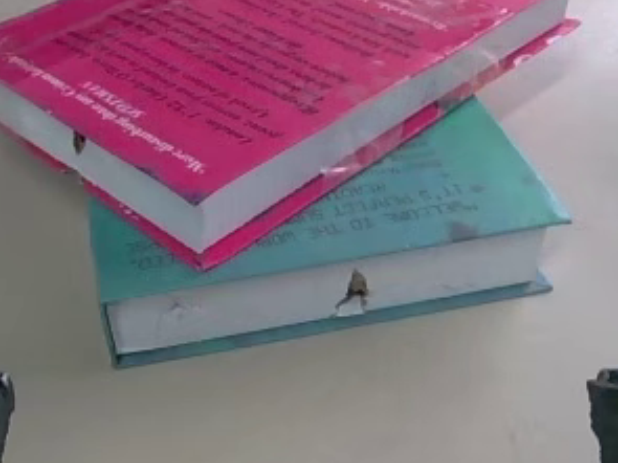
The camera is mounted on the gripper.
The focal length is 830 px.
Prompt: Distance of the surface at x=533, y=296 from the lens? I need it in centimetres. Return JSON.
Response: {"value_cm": 31.6}

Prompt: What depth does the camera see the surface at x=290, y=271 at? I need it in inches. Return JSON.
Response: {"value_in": 10.9}

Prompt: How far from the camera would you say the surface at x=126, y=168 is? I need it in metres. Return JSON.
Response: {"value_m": 0.272}

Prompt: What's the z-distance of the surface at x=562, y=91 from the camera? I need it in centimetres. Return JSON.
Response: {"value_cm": 44.6}

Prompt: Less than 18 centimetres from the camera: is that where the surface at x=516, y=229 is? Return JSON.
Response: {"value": false}

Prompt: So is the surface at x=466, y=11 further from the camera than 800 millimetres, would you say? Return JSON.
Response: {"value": false}

